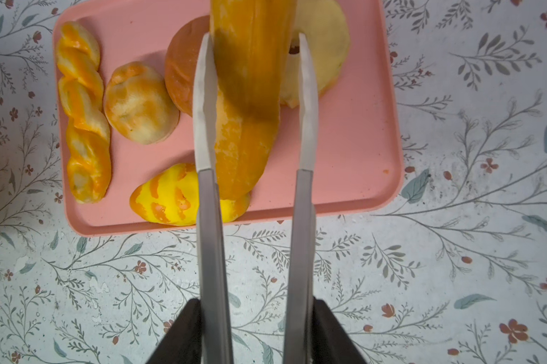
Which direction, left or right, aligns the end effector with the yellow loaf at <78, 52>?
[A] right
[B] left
[B] left
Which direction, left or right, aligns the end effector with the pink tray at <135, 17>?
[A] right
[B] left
[B] left
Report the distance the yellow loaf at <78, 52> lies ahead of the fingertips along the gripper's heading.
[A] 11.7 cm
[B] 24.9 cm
[B] 24.9 cm
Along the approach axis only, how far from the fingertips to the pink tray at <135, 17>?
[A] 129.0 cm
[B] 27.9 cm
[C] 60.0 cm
[B] 27.9 cm
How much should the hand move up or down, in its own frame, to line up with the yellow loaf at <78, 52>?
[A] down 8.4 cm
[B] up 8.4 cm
[B] up 8.4 cm
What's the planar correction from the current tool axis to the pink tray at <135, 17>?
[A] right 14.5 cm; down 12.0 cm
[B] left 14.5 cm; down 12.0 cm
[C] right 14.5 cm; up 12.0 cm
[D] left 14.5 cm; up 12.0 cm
[D] left 14.5 cm; up 12.0 cm
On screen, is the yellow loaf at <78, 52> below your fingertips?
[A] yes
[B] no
[B] no
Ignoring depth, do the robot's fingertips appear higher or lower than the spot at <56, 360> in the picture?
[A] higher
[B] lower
[A] higher
